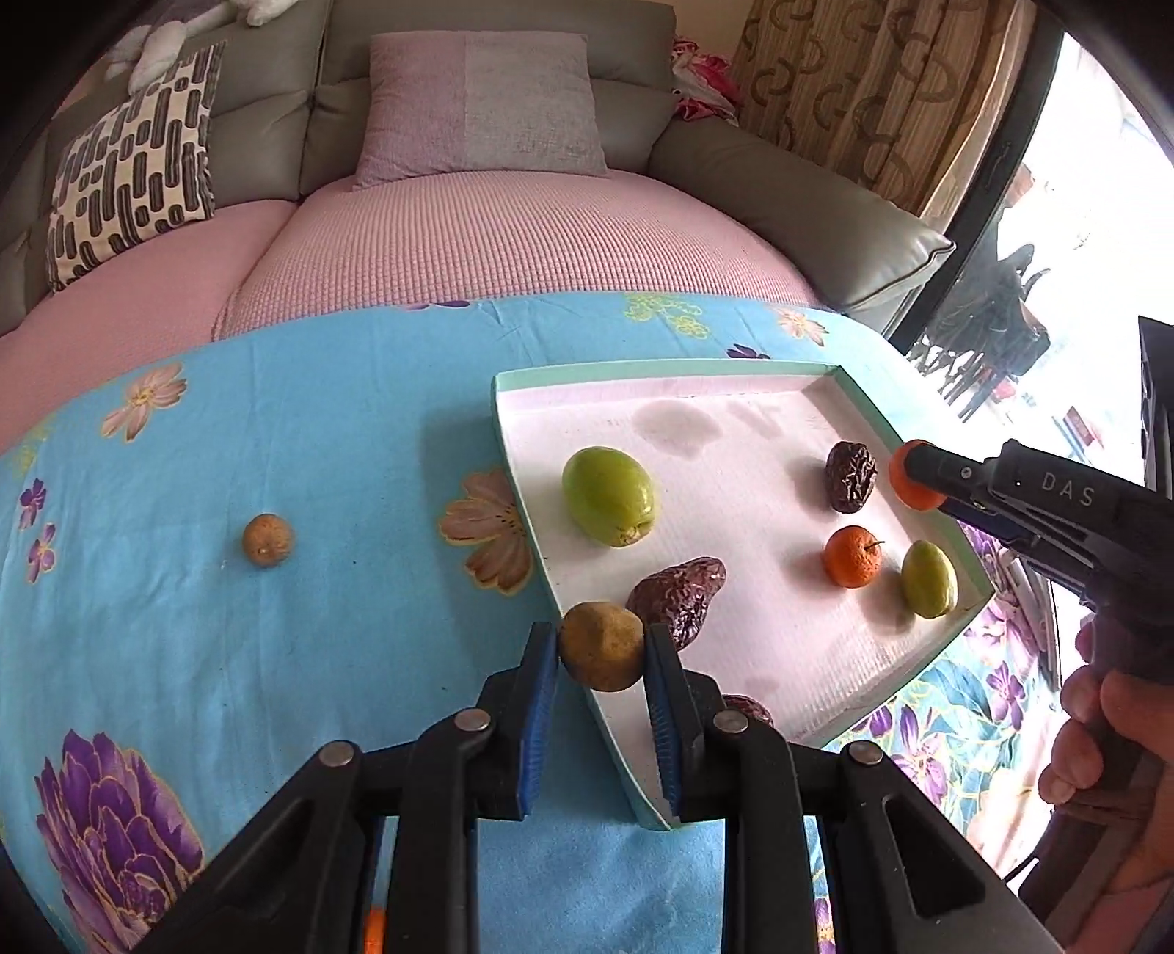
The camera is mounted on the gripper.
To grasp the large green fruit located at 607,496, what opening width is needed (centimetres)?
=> 4.1 cm
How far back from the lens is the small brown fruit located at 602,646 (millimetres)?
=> 111 mm
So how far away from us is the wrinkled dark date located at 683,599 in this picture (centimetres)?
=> 17.5 cm
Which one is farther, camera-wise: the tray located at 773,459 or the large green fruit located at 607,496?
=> the tray
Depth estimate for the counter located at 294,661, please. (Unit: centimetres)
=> 15.4 cm
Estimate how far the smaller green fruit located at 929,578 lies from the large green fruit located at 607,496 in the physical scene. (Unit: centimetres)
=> 20.3 cm
